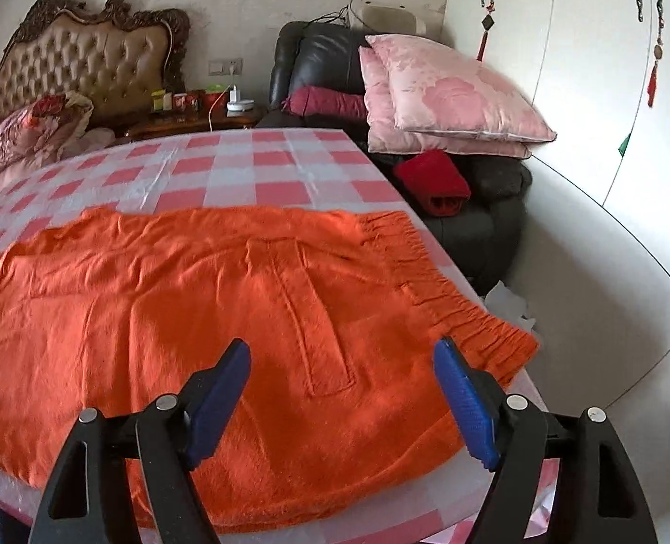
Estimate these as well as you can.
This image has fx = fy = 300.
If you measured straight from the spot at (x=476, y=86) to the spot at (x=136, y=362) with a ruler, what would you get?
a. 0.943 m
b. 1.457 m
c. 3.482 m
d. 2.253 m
a
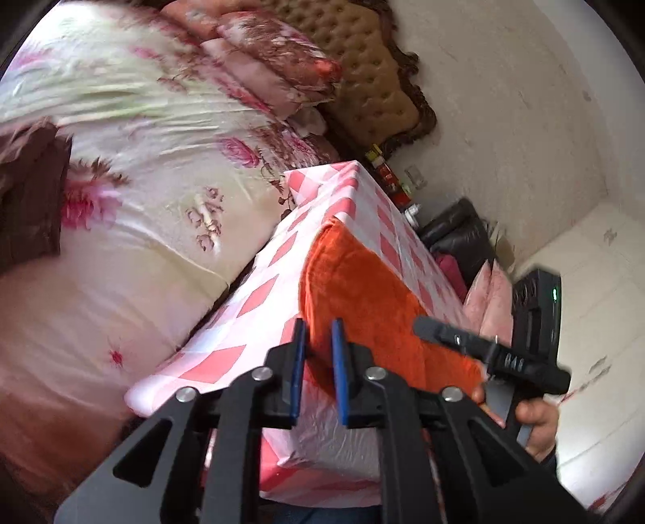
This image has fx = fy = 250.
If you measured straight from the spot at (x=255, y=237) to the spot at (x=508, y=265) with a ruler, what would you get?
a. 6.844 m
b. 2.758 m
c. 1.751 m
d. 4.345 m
c
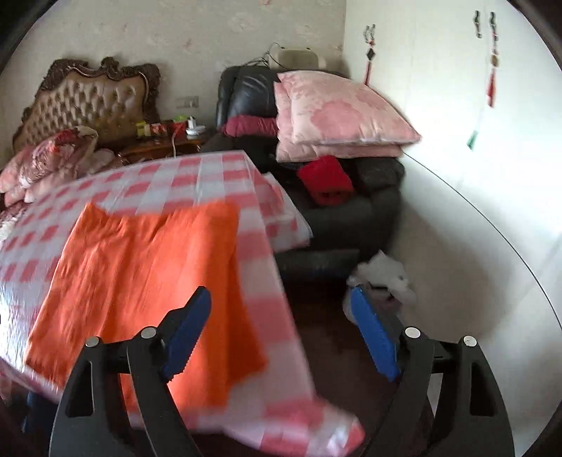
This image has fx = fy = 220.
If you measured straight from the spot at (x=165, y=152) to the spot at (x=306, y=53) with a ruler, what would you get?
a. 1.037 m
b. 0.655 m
a
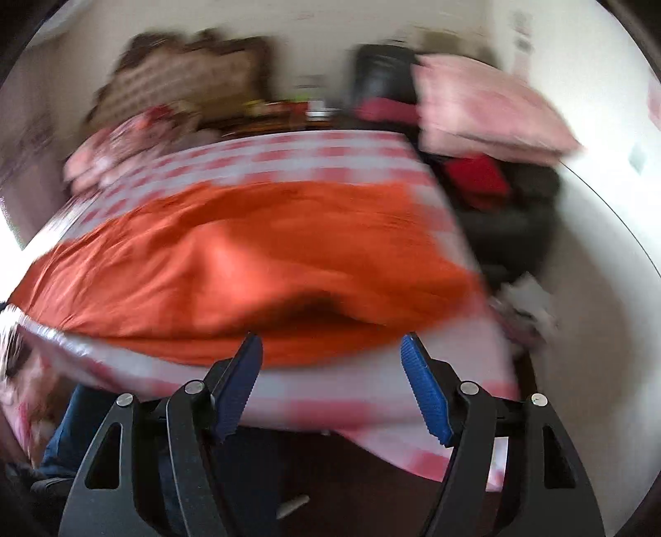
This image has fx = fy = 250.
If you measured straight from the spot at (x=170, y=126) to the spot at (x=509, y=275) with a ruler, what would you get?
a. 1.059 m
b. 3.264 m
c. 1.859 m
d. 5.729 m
c
